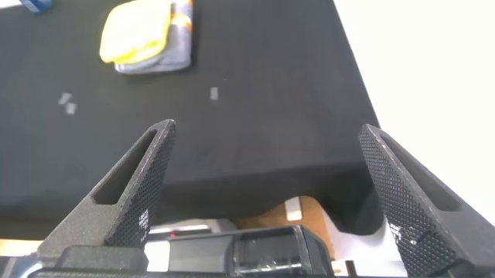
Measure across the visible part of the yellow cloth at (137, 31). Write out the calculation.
Physical span ≈ 13.6 cm
Endpoints: (103, 31), (167, 31)
Span in pixels = 167 - 103 = 64 px
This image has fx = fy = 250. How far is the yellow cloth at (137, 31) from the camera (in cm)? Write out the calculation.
Depth = focal length · physical span / span in pixels = 250 · 13.6 / 64 = 53.1 cm
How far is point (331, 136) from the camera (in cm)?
43.5
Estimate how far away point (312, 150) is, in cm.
42.8
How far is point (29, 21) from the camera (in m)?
0.696
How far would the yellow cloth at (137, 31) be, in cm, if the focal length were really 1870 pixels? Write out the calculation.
Depth = focal length · physical span / span in pixels = 1870 · 13.6 / 64 = 397.4 cm
